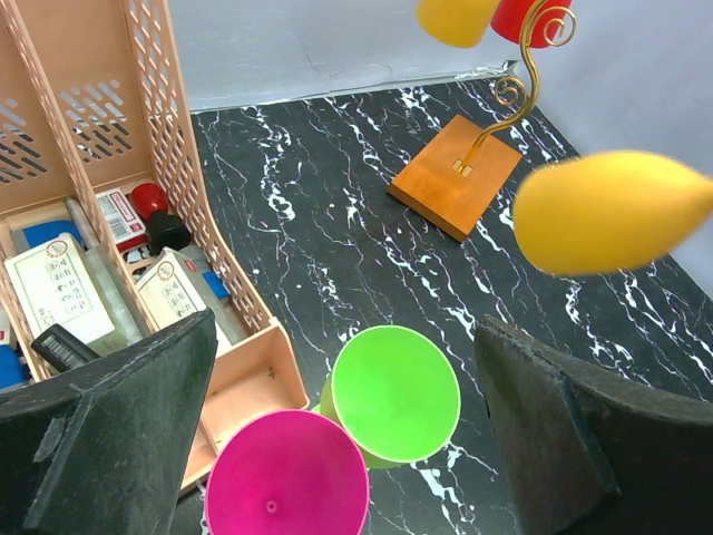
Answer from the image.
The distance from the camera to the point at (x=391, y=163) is 24.3 in.
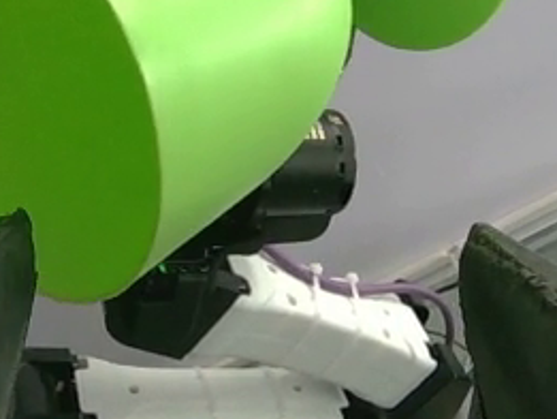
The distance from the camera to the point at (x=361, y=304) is 21.6 in.
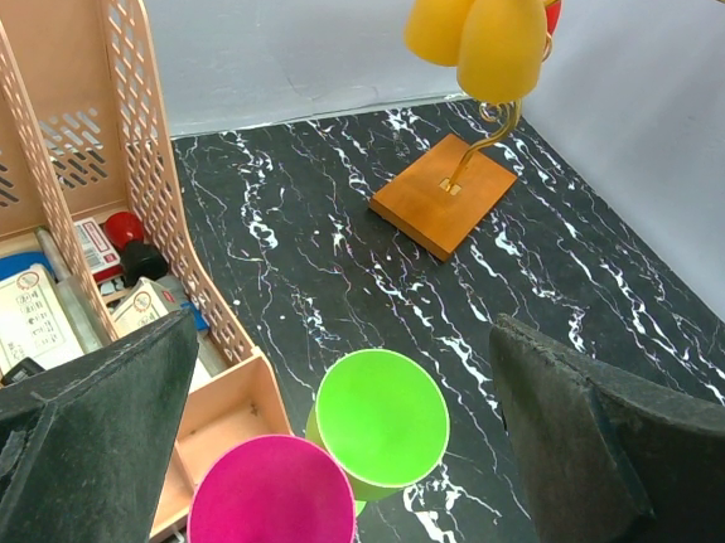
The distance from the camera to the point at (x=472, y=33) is 16.9 in.
